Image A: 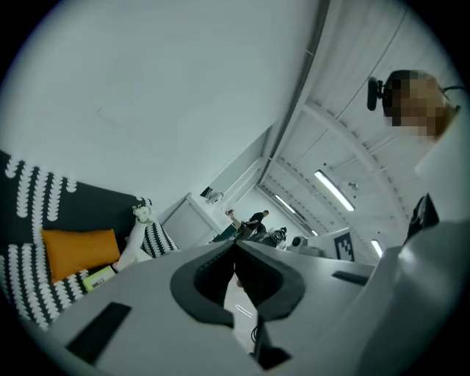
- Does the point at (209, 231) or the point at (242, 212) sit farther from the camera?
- The point at (242, 212).
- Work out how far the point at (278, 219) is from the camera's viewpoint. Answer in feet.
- 13.5 ft.
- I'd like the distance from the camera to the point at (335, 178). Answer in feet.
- 6.6 ft.
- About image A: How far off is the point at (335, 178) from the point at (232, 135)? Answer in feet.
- 8.4 ft.
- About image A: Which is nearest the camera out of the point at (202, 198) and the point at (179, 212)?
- The point at (179, 212).
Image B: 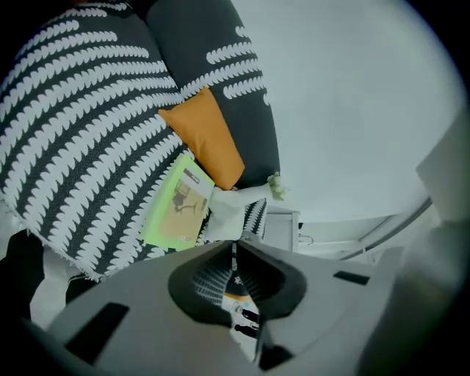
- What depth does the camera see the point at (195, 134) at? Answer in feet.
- 0.9 ft.
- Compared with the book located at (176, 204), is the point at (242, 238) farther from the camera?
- Yes.
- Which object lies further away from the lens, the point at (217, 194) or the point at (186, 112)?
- The point at (217, 194).
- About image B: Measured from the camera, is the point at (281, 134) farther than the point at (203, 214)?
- Yes.
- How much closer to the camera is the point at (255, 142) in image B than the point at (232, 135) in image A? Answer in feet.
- 1.6 ft.
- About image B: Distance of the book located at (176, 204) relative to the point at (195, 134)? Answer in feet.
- 0.6 ft.
